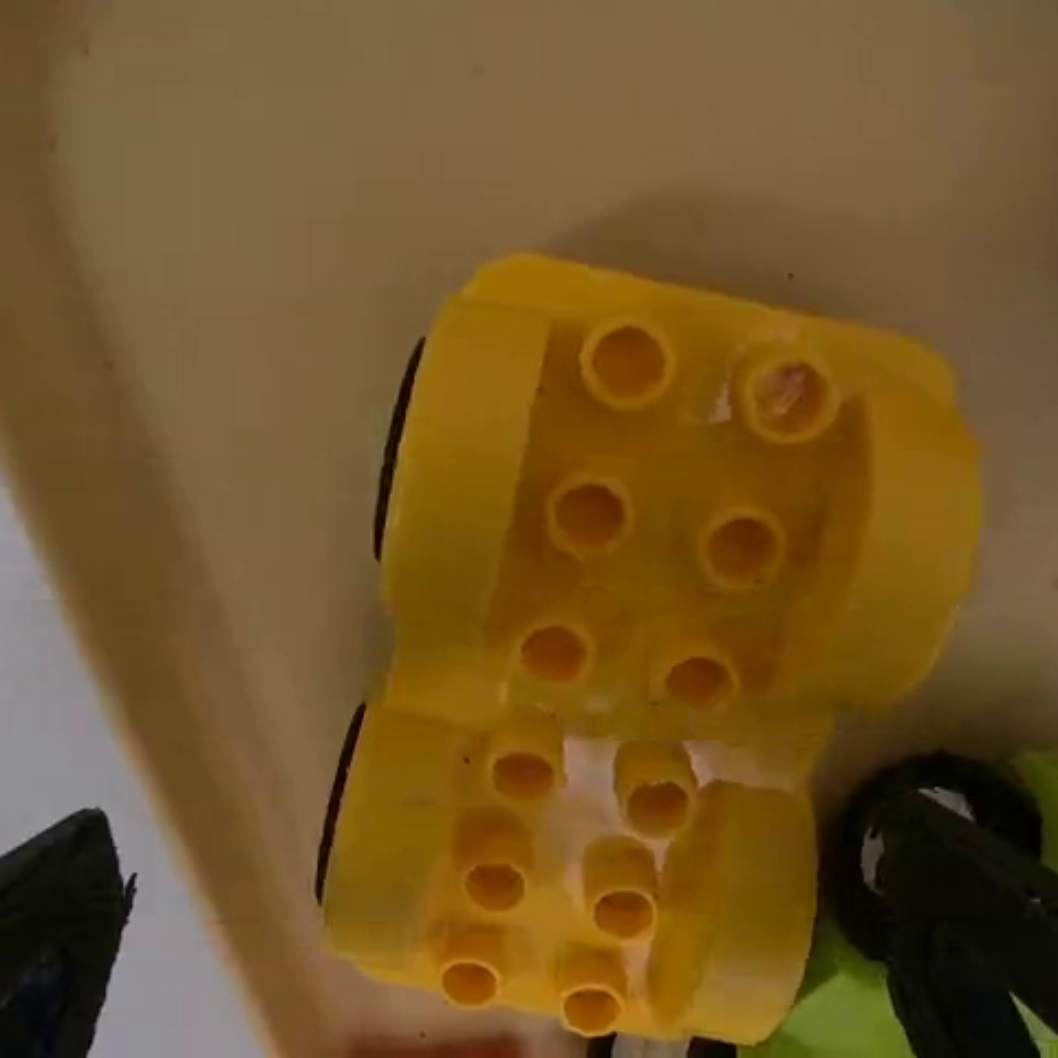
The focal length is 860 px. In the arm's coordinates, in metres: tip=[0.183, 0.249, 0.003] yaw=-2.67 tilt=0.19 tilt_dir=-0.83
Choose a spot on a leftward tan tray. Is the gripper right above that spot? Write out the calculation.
Leftward tan tray: pixel (190, 219)
Spot straight below the gripper: (502, 810)
Offset right in the image: about -0.040 m
Offset up in the image: about 0.067 m
Image right, in the arm's axes = (cos(yaw), sin(yaw)) = (cos(-2.67), sin(-2.67)) = (-0.891, -0.454)
Image up, in the arm's axes = (-sin(yaw), cos(yaw)) = (0.454, -0.891)
Move = offset right * image right + offset up * image up = -0.040 * (-0.891, -0.454) + 0.067 * (0.454, -0.891) = (0.066, -0.042) m
Target = tip + move = (0.183, 0.249) + (0.066, -0.042) = (0.249, 0.207) m
Distance to move = sqrt(0.066^2 + (-0.042)^2) = 0.078 m
Lined up (within 0.02 m)? 0.078 >= 0.02, so no
